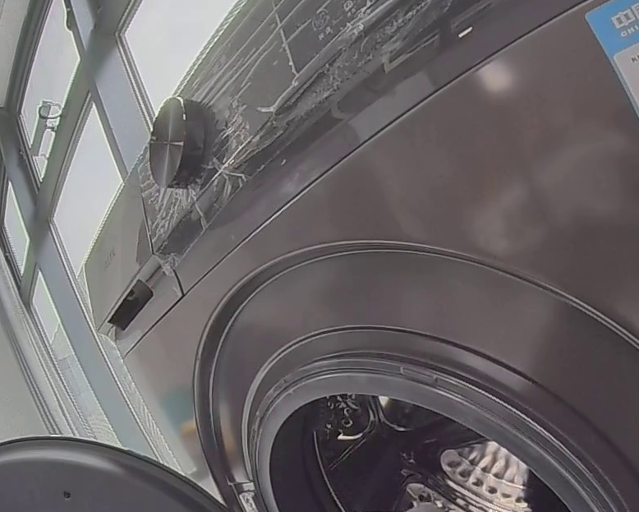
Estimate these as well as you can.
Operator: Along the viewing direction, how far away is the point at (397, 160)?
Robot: About 7.5 inches.
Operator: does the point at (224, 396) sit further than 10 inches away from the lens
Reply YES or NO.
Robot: YES
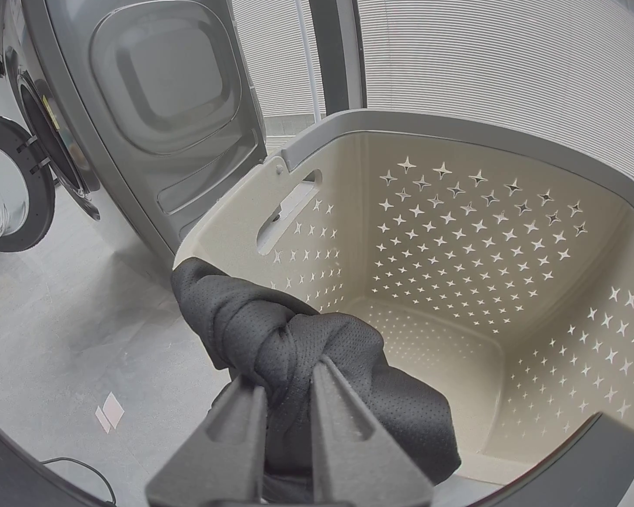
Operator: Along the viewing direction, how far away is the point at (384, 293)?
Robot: About 15.9 inches.
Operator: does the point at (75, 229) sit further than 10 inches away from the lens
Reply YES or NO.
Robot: YES
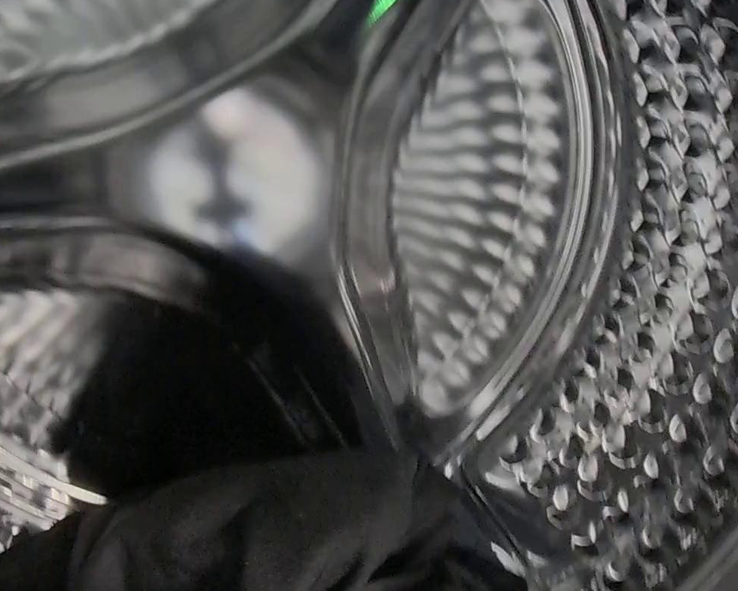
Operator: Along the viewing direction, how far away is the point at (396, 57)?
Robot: About 7.1 inches.
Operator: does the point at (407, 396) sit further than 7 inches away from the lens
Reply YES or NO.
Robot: YES
